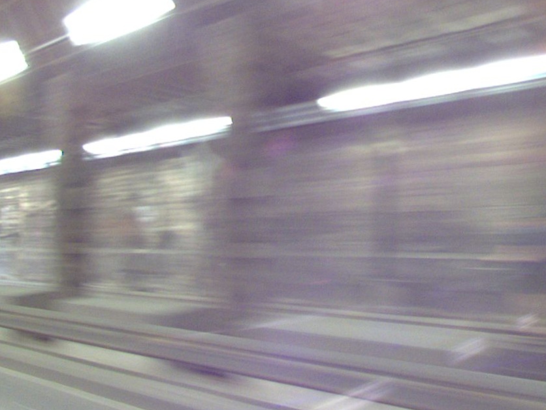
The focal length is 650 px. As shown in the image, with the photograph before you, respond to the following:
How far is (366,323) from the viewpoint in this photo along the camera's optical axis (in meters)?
12.1

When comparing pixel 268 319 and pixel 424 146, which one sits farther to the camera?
pixel 268 319

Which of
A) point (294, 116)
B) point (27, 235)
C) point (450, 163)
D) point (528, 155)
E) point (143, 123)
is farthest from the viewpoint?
point (27, 235)

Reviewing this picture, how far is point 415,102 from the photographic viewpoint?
470 inches

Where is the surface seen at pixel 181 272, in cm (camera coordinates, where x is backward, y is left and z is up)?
(-1716, 234, -171)

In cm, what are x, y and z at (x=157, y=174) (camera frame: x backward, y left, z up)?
(-1832, 313, 81)

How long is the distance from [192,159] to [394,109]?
6544mm

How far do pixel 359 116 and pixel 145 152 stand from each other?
731 cm

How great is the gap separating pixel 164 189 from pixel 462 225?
30.0 ft

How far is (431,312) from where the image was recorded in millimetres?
11648

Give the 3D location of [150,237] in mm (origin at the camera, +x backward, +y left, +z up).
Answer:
(-18409, 3361, -862)

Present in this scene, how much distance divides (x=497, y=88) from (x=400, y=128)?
2214 millimetres

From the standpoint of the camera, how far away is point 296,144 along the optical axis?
14.5m

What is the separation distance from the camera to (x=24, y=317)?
8.50 meters

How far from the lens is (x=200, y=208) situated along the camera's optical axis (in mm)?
16883

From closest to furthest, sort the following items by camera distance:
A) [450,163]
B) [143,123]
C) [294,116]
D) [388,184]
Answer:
[450,163] < [388,184] < [294,116] < [143,123]

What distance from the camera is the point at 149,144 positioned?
18.0m

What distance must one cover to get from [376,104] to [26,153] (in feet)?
49.6

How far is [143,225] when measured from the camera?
731 inches

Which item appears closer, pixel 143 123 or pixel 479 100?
pixel 479 100

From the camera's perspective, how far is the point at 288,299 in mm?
14351

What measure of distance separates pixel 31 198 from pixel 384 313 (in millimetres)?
15734

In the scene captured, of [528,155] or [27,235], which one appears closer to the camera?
[528,155]
